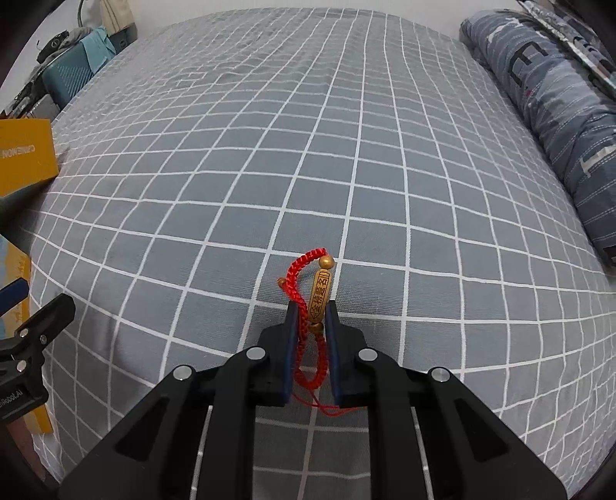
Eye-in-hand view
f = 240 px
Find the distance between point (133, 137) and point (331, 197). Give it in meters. 0.30 m
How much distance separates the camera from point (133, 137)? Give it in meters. 0.24 m
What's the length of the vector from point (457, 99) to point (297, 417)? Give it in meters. 0.54 m
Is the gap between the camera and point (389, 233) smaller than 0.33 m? yes
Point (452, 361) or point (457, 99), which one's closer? point (452, 361)
